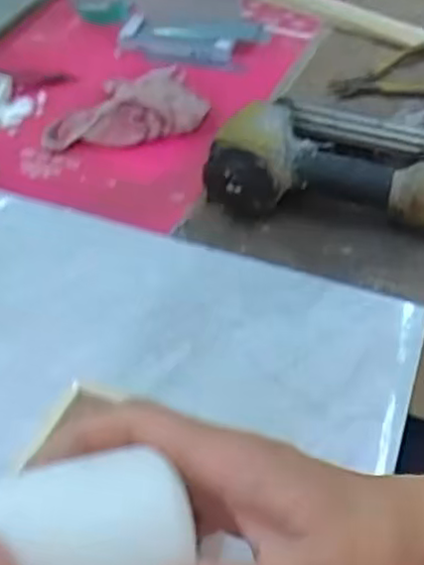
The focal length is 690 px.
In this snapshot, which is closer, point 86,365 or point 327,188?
point 86,365

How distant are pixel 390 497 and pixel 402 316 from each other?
0.25 m

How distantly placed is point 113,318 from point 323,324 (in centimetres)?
14.6

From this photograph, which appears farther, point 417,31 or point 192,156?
point 417,31

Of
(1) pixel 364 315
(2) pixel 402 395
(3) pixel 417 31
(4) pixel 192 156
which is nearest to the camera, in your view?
(2) pixel 402 395

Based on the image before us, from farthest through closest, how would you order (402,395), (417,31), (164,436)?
(417,31), (402,395), (164,436)

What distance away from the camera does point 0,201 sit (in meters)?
0.56

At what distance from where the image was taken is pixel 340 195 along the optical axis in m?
0.56

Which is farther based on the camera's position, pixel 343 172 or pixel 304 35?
pixel 304 35

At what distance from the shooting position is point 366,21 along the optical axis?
0.82m

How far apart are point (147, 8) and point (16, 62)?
0.18 meters

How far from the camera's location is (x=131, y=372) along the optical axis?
455 millimetres

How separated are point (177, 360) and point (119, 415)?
205 millimetres

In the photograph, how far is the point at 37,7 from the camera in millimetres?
837

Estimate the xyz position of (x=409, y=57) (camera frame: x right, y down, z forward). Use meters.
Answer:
(0.217, -0.246, 0.749)

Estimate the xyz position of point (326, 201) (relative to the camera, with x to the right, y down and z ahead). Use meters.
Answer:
(0.094, -0.066, 0.561)

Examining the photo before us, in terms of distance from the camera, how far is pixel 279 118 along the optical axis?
57.6 centimetres

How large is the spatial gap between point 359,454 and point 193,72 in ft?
1.53

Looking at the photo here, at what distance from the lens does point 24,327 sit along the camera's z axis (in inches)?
18.98

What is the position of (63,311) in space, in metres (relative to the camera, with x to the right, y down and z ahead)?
(-0.102, 0.021, 0.493)

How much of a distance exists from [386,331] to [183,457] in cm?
26.4

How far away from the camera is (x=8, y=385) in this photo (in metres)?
0.45

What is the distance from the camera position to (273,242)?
0.56 m
